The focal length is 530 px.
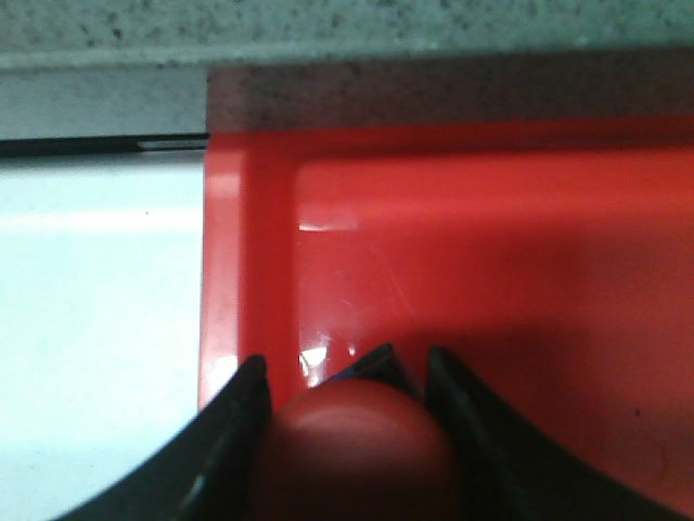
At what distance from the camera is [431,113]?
15.4 centimetres

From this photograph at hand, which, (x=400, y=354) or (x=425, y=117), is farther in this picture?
(x=400, y=354)

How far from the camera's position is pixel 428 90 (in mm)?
133

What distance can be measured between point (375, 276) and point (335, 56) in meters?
0.09

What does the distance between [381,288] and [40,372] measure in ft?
0.42

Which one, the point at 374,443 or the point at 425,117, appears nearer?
the point at 374,443

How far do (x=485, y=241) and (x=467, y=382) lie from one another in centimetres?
10.0

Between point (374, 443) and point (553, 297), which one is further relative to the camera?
point (553, 297)

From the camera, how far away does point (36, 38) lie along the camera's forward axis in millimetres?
112

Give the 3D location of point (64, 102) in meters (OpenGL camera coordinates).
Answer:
(-0.074, 0.038, -0.138)

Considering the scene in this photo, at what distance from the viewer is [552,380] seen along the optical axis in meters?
0.18

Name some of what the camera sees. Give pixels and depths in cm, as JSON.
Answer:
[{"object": "pale white tabletop", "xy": [97, 305], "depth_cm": 19.8}, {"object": "red button", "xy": [364, 450], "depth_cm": 8.7}, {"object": "red tray", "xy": [487, 240], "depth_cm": 18.9}]

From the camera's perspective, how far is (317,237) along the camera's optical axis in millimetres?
193

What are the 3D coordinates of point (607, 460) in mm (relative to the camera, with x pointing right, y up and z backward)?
(84, -69, -176)

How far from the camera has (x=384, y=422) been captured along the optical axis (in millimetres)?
89

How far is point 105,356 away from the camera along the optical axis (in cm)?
19.5

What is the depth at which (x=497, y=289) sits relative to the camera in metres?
0.19

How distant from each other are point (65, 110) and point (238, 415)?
104 mm
